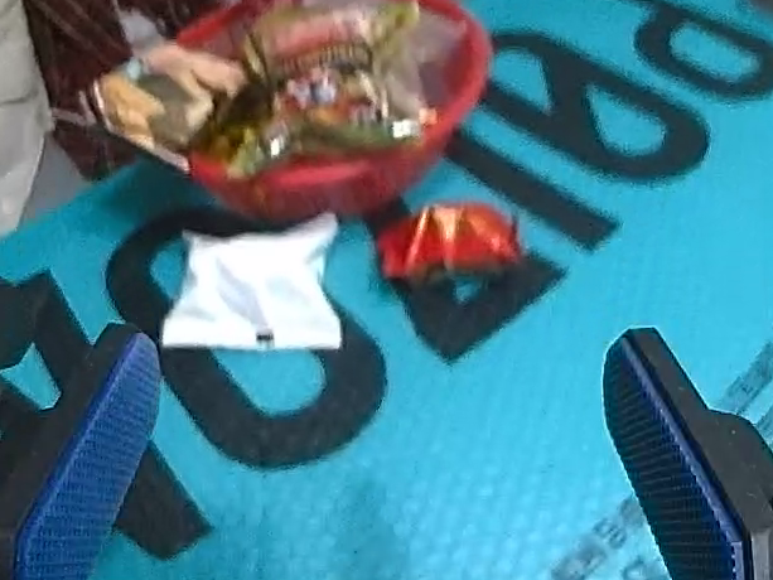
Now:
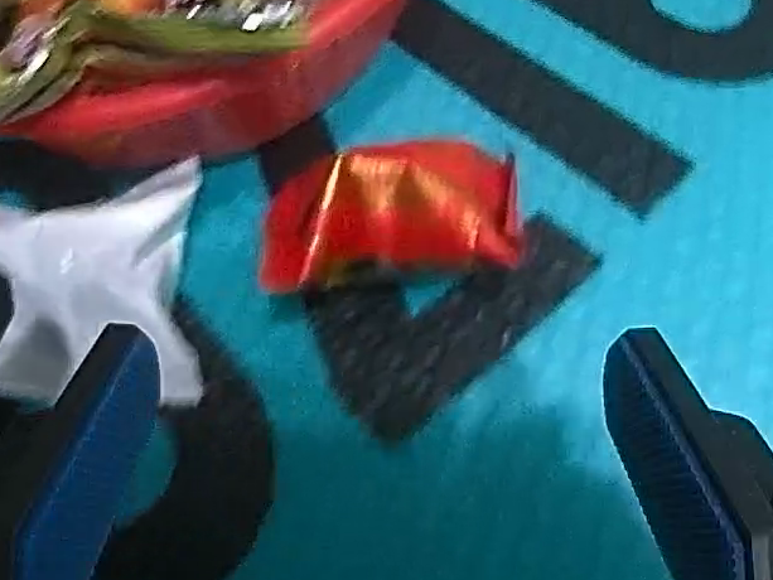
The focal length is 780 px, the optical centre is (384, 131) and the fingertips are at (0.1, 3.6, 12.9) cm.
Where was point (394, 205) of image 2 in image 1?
[455, 235]
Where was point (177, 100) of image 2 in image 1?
[342, 172]
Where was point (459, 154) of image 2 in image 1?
[489, 209]
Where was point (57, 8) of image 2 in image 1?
[291, 118]
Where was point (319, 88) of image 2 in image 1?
[405, 179]
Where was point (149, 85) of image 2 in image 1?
[327, 163]
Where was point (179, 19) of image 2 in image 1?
[359, 130]
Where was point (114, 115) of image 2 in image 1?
[307, 178]
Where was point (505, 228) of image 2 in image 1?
[516, 250]
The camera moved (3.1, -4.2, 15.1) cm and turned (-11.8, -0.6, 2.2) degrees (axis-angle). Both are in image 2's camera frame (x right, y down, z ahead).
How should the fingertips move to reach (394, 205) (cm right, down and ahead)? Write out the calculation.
In image 1: (455, 235)
Lens distortion: small
Without the rotation = (455, 235) rotated by (11.8, 0.6, -2.2) degrees = (464, 71)
Disparity in y = 71 - 205 = -134 px
Pixels from centre = 71 - 131 = -60 px
Depth = (focal length · move down - pixels from centre · move ahead) / disparity = (780 · (-4.2) - (-60) · 15.1) / (-134) = (-3276 - (-906)) / (-134) = -2370 / (-134) = 17.7 cm
Right of the camera = (x - centre x) · depth / focal length = (394 - 384) · 17.7 / 780 = 0.2 cm
Down from the camera = (y - centre y) · depth / focal length = (205 - 131) · 17.7 / 780 = 1.7 cm
From the fingertips = (right, down, depth) - fingertips = (0.2, 1.7, 17.7) - (0.1, 3.6, 12.9) = (0.1, -1.9, 4.8) cm
Is that point where the fingertips would close? no
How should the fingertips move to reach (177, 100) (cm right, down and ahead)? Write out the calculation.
In image 1: (342, 172)
Lens distortion: small
Without the rotation = (342, 172) rotated by (11.8, 0.6, -2.2) degrees = (348, 12)
Disparity in x = 348 - 177 = 171 px
Pixels from centre = 348 - 384 = -36 px
Depth = (focal length · move right - pixels from centre · move ahead) / disparity = (780 · 3.1 - (-36) · 15.1) / 171 = (2418 - (-543.6)) / 171 = 2961.6 / 171 = 17.3 cm
Right of the camera = (x - centre x) · depth / focal length = (177 - 384) · 17.3 / 780 = -4.6 cm
Down from the camera = (y - centre y) · depth / focal length = (100 - 131) · 17.3 / 780 = -0.7 cm
From the fingertips = (right, down, depth) - fingertips = (-4.6, -0.7, 17.3) - (0.1, 3.6, 12.9) = (-4.7, -4.3, 4.4) cm
Is that point where the fingertips would close? no
